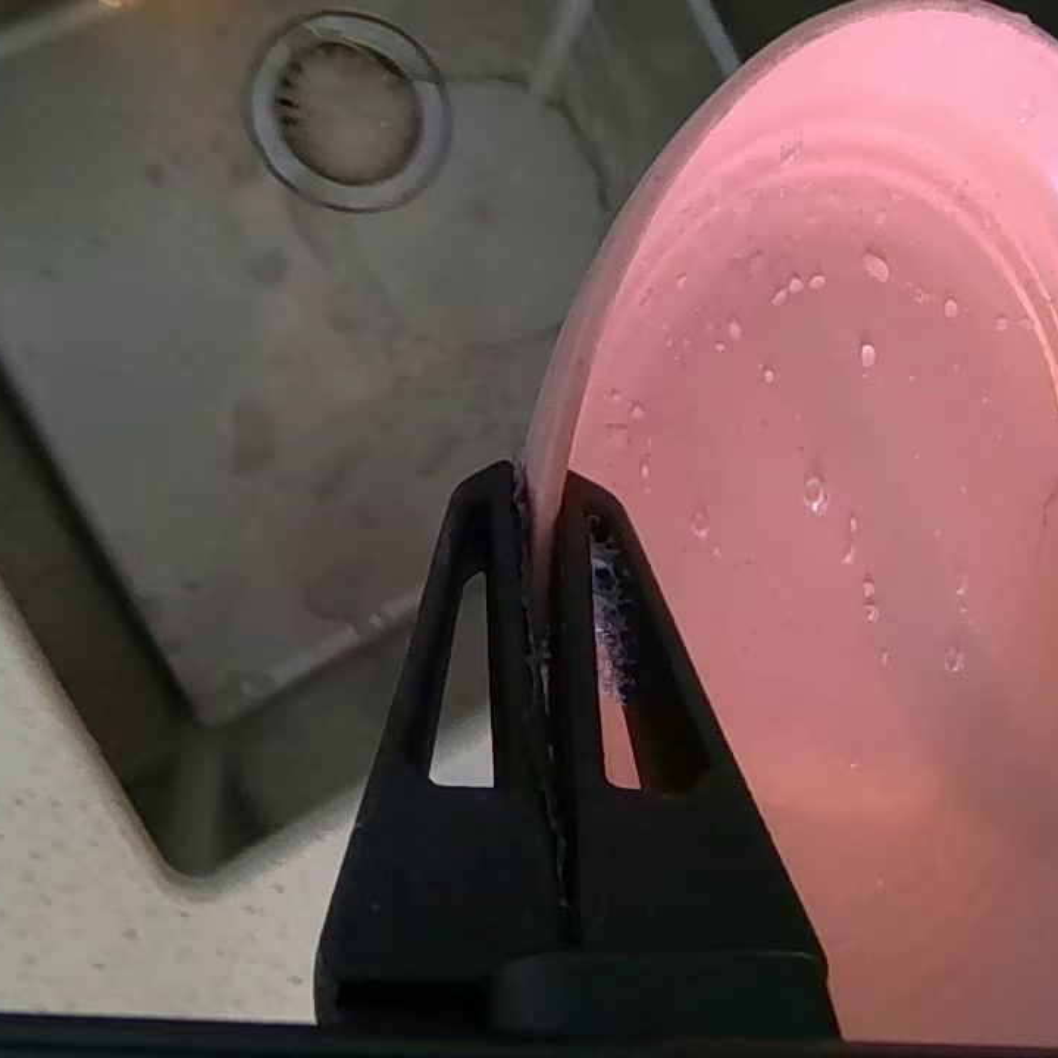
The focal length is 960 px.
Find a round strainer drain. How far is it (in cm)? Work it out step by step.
Pixel: (346, 83)
Opposite edges: (249, 112), (447, 112)
Size in pixels = 447 − 249 = 198 px
True size ≈ 11.2 cm
Distance = focal length × true size ÷ size in pixels = 960 × 11.2 ÷ 198 = 54.3 cm
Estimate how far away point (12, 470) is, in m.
0.45
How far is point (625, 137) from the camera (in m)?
0.58
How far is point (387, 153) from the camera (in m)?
0.54
